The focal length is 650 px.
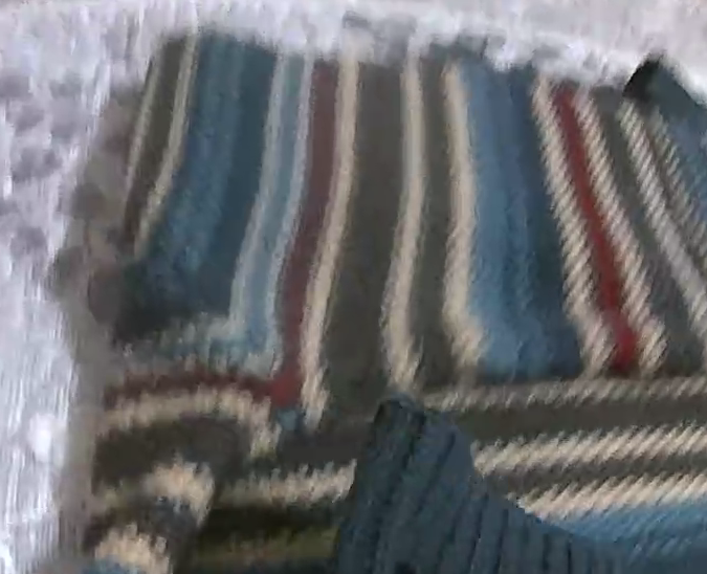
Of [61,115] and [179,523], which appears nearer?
[179,523]

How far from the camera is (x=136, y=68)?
0.308 meters

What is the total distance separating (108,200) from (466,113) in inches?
5.98

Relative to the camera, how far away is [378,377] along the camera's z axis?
18.9 centimetres

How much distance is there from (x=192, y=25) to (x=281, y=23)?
50mm

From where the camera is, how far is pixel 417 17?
375 millimetres

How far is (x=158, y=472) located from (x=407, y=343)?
3.41 inches

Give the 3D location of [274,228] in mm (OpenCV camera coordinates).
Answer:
(-26, -20, 217)

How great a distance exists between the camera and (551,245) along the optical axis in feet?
0.760

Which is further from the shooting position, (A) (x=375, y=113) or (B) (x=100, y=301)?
(A) (x=375, y=113)

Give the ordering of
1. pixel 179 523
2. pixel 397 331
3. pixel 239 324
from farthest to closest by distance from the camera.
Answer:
pixel 397 331
pixel 239 324
pixel 179 523

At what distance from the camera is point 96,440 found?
18.3 centimetres

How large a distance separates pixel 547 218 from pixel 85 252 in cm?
17.5

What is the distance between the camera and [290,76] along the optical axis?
0.263 metres

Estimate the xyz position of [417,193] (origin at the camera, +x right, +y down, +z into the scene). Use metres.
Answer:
(0.023, -0.035, 0.236)

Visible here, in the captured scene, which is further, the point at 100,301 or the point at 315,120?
the point at 315,120

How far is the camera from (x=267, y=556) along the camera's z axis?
15.9 cm

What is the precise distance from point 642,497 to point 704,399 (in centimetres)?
5.7

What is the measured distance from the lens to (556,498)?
183 mm

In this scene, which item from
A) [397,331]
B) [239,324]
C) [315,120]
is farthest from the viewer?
[315,120]

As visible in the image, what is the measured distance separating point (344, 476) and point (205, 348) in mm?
53

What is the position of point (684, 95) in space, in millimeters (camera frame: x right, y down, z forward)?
(196, -124, 343)

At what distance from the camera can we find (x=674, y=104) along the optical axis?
0.339 metres
